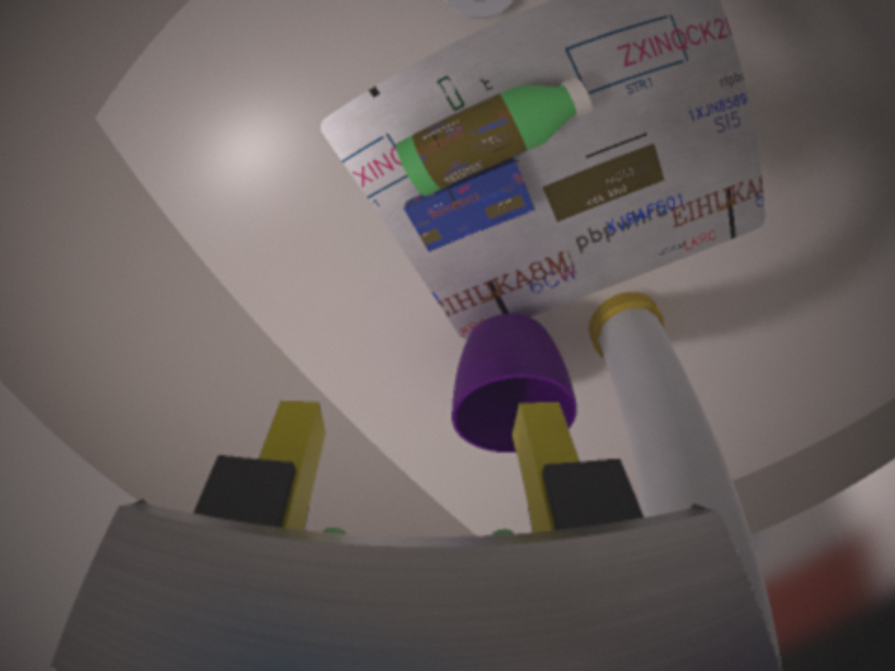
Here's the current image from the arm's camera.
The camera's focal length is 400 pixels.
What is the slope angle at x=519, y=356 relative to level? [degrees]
88
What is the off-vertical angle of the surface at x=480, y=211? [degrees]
90
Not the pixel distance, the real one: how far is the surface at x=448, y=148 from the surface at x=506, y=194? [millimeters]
74
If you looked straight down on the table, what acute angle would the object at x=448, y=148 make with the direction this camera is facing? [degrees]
61
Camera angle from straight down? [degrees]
40
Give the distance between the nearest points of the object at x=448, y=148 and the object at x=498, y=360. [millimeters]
155
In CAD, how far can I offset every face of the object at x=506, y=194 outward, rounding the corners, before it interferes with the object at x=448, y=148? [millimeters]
5
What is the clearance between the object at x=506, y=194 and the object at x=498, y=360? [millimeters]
103
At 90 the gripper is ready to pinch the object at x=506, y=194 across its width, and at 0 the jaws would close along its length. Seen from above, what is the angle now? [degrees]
28
